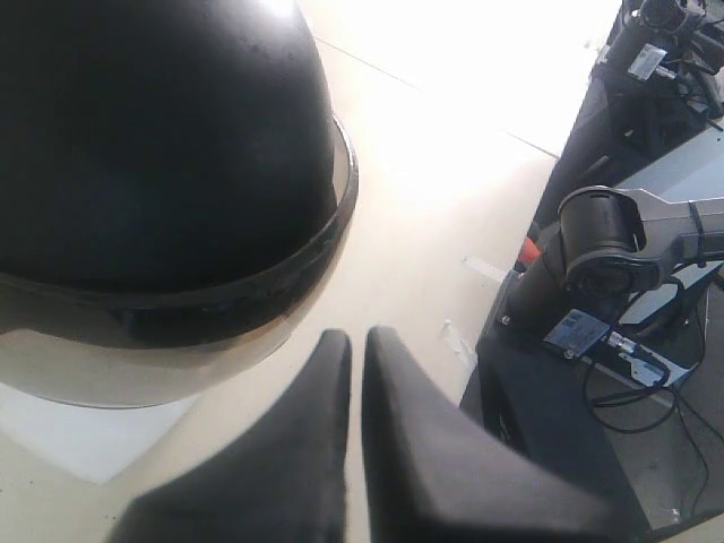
Quick one: depth of the helmet at pixel (148, 136)? In cm, please. Answer in a sentence.
The depth is 19.0 cm.
Along the viewing direction, how far away is pixel (681, 238)? In cm, please. Answer in a sentence.
The depth is 47.9 cm.
What's the as-the-crow-flies distance from the helmet at pixel (148, 136) to pixel (352, 257)? In cm, please. Answer in a sentence.
I'd say 44.9 cm.
Between pixel (351, 209) and pixel (137, 474), what's closest to the camera? Tell me briefly.
Pixel (351, 209), I think.
From this vantage point, how far off is pixel (395, 218)? In cm, please. Tell me briefly.
About 69.3 cm from the camera.
How far is pixel (352, 257) from me, looking through this camera? In cm, please. Tell me briefly.
Around 63.2 cm.
What's the depth to pixel (528, 175)? In cm, please. Tell me briefly.
About 83.1 cm from the camera.
Length of the straight line joining pixel (137, 474) and pixel (351, 209)? In cm, please. Tell me briefly.
About 30.5 cm.
